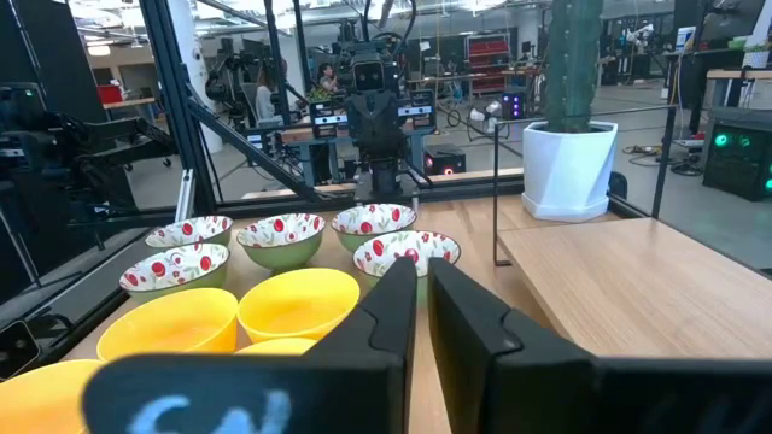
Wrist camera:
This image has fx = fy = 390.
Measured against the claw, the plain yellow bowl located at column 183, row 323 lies left.
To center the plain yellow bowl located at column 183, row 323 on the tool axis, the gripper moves 24 centimeters to the left and 21 centimeters down.
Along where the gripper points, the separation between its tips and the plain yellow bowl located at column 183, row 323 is 27 centimeters.
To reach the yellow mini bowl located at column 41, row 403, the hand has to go left.
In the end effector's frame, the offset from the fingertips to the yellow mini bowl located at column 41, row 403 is 30 centimeters to the left, 20 centimeters down and 15 centimeters forward.
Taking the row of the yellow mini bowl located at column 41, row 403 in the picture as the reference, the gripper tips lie above it.
